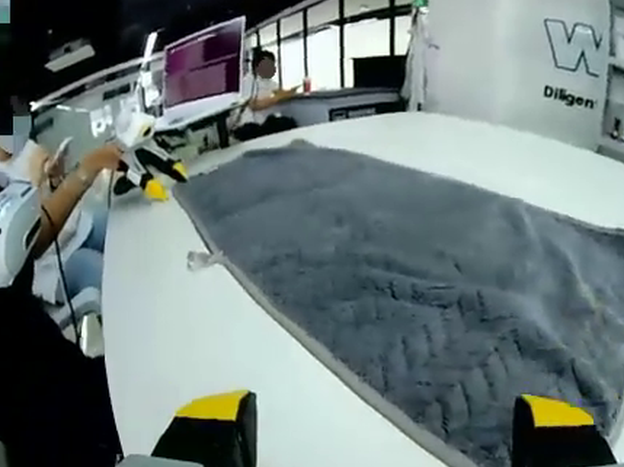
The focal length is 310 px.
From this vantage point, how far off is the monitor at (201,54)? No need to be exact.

77 centimeters from the camera.

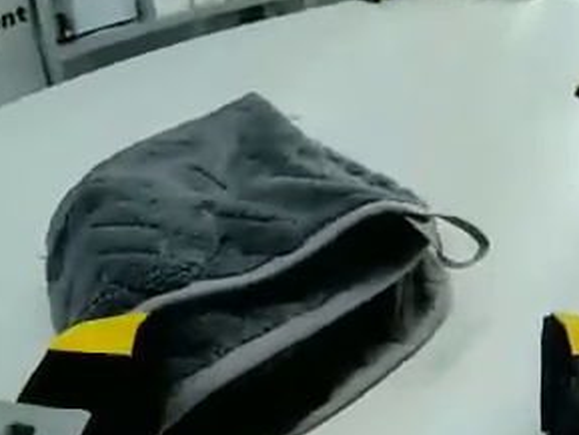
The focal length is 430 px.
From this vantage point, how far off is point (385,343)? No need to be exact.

17 centimeters from the camera.

